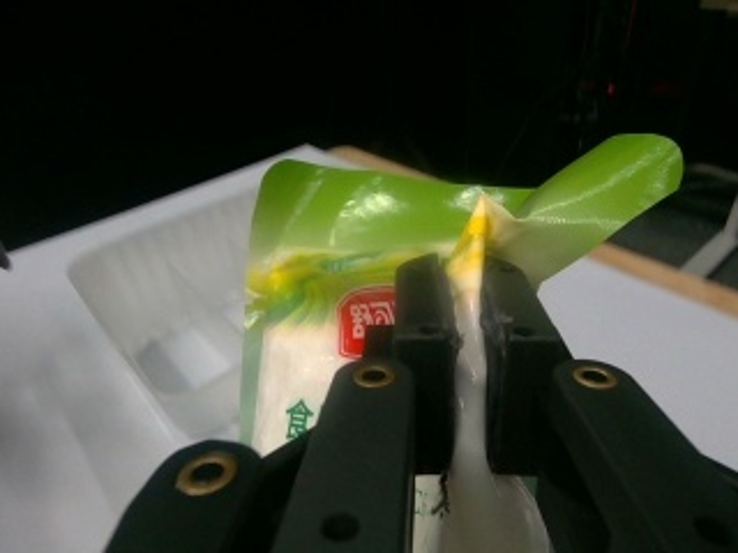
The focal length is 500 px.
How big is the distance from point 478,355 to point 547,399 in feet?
0.051

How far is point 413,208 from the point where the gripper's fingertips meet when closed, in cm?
2.4

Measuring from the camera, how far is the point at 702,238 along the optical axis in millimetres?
1538

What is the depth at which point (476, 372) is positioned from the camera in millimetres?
82

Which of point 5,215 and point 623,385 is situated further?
point 5,215

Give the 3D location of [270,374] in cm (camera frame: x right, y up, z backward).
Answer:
(-2.2, -2.2, -11.3)

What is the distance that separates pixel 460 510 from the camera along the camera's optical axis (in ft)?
0.255

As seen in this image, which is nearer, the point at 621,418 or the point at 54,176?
the point at 621,418

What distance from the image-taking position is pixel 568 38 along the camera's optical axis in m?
1.447

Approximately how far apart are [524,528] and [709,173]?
2.217 m

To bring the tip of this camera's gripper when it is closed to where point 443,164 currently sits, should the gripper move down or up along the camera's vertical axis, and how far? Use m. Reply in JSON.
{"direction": "up", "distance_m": 0.435}

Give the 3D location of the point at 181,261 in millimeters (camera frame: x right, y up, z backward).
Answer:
(-154, 12, -425)

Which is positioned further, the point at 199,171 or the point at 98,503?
the point at 199,171

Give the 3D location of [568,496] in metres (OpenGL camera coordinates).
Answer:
(0.027, -0.030, -0.067)

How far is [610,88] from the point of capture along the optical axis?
185.1cm

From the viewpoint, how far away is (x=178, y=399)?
0.310 m

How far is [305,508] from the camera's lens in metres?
0.049

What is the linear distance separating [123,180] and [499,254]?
1.301m

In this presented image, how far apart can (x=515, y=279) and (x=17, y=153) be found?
1277mm

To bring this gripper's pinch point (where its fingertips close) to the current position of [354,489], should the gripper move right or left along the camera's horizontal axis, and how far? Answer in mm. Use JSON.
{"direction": "left", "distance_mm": 18}

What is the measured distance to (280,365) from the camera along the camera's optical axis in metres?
0.113

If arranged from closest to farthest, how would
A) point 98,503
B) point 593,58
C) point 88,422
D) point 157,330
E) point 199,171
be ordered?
point 98,503 < point 88,422 < point 157,330 < point 199,171 < point 593,58

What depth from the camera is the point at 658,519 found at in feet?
0.147

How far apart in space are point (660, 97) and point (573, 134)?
0.350 meters

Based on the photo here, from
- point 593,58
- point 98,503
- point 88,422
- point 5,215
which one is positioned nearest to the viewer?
point 98,503

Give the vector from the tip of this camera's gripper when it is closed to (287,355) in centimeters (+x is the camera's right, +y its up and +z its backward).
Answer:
(-3.5, -1.1, -0.1)

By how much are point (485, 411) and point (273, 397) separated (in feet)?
0.166
